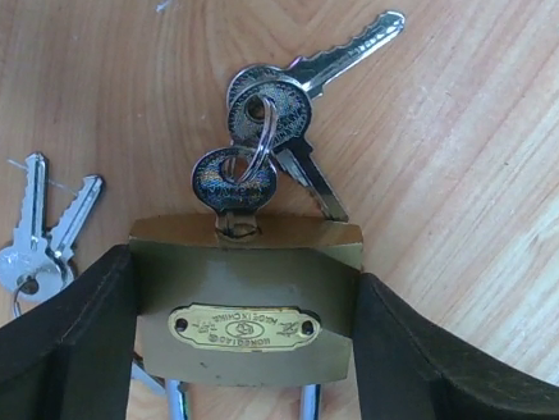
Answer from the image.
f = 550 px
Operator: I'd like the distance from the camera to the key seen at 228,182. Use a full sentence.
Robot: The photo places the key seen at 228,182 at a depth of 13.5 centimetres.
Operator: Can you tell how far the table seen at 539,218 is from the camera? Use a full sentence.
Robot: From the lens, the table seen at 539,218 is about 14.2 centimetres away.
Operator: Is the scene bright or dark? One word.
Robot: Bright
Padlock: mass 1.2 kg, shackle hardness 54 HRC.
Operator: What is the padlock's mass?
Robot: 1.2 kg
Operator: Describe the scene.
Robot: Two dark gripper fingers hold a brass-coloured padlock with a label plate over a light wooden surface. A key is in the lock, with more keys hanging from its ring. Another bunch of silver keys lies to the left.
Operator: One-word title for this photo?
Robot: Padlock
